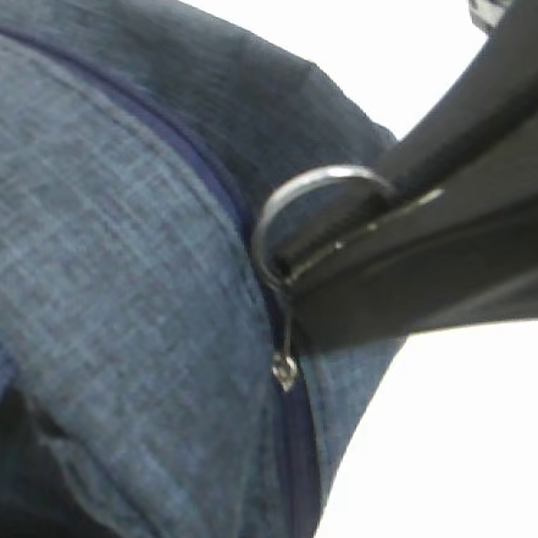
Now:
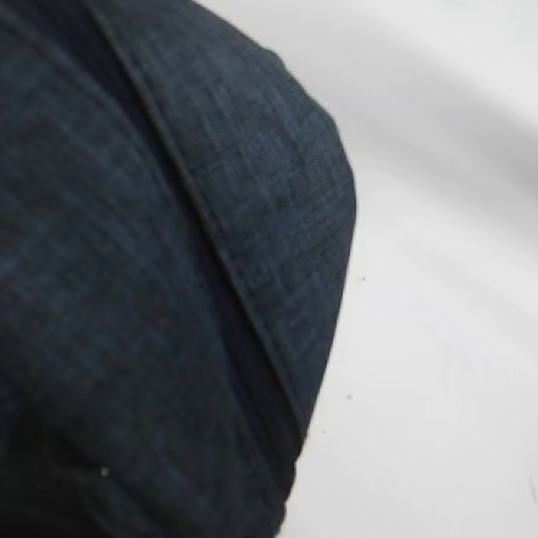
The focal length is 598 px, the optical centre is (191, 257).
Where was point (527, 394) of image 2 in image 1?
out of view
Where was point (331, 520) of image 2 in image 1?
out of view
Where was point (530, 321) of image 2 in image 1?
out of view
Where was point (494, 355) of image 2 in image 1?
out of view
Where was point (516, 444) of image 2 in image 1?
out of view
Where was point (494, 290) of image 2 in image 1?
out of view
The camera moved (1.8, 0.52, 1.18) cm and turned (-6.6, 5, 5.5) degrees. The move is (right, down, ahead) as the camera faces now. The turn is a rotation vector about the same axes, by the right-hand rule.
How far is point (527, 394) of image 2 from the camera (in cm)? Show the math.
Same point in image 1: out of view, so can't triangulate
Estimated depth ≈ 31.5 cm
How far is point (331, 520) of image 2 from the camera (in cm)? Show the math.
Same point in image 1: out of view, so can't triangulate
Estimated depth ≈ 27.1 cm
